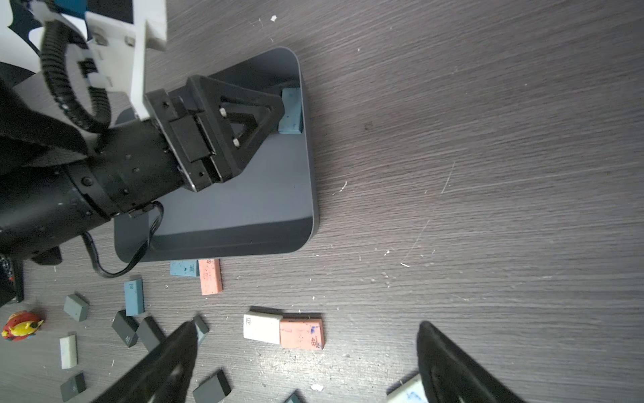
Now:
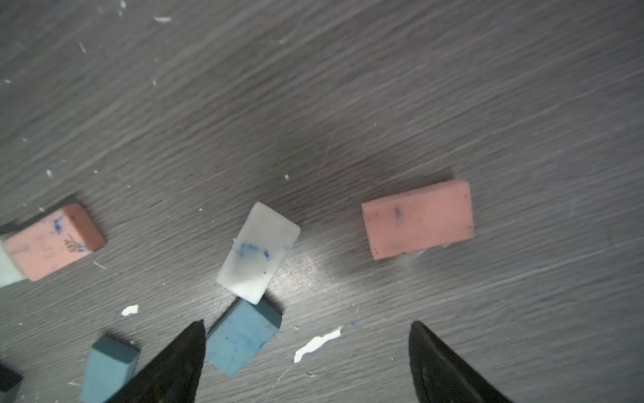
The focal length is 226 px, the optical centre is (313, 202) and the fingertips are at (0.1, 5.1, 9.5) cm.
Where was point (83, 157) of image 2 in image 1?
[335, 299]
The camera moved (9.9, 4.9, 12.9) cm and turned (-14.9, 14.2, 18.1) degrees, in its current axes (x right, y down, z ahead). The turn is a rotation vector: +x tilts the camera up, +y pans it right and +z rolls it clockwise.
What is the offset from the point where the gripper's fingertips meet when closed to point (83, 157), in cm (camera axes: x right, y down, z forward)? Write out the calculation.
Match in image 1: (335, 299)
Lens distortion: small
With the camera's turn undone = (335, 299) rotated by (14.9, -14.2, -18.1) degrees = (298, 233)
Disparity in x = 298 − 83 = 215 px
Pixels from centre = 298 − 313 = -15 px
Depth = (focal length × move right − pixels from centre × move ahead) ÷ disparity = (226 × 9.9 − (-15) × 12.9) ÷ 215 = (2237.4 − (-193.5)) ÷ 215 = 2430.9 ÷ 215 = 11.3 cm
Right of the camera ≈ -11.5 cm
Down from the camera ≈ -2.1 cm
Offset = (right, down, depth) − fingertips = (-11.5, -2.1, 11.3) − (0.1, 5.1, 9.5) = (-11.6, -7.2, 1.8) cm
Would the fingertips close on that exact spot? no
